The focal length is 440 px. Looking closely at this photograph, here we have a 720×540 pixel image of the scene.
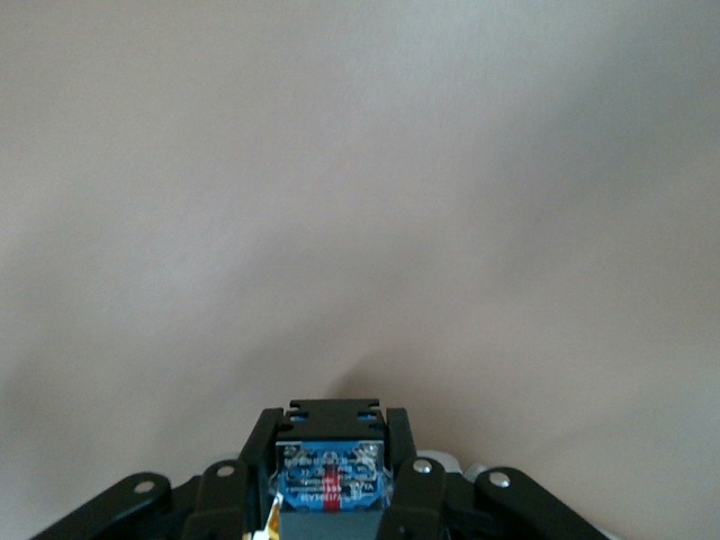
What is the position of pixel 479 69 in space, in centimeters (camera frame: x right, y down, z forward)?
(7.8, -13.6, 29.0)

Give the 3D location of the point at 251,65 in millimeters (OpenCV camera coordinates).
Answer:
(-76, -141, 295)

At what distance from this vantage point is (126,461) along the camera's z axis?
384mm

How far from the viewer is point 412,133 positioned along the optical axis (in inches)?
11.95

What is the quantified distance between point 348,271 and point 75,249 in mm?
212

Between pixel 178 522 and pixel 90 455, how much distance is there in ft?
1.170

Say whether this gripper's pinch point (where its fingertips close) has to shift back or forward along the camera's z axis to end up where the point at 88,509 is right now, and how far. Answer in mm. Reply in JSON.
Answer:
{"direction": "back", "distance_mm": 64}

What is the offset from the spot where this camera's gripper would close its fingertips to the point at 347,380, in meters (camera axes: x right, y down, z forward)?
(-0.002, 0.030, 0.195)

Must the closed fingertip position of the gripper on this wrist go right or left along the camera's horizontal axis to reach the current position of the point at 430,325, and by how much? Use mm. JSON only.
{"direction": "right", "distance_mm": 64}

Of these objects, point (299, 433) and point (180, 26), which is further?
point (180, 26)

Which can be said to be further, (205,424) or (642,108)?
(205,424)

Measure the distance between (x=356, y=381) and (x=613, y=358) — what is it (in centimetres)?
20.7

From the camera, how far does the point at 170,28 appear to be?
29.0cm

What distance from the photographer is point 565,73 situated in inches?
11.36

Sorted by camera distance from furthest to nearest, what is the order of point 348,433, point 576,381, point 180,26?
point 576,381 > point 180,26 > point 348,433

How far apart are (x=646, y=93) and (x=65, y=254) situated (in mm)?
438

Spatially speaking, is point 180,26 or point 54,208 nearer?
point 180,26

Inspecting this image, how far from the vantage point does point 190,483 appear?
0.126m

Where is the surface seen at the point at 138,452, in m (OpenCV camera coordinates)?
(-0.198, 0.160, 0.381)

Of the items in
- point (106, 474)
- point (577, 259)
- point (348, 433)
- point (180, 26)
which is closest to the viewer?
point (348, 433)

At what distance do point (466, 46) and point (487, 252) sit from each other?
0.142m

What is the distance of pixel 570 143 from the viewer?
301 millimetres

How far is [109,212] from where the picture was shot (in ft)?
1.071

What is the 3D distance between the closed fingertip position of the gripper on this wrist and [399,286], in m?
0.182

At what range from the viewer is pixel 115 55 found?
0.296 metres

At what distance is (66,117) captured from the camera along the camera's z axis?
309 mm

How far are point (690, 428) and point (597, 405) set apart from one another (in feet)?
0.267
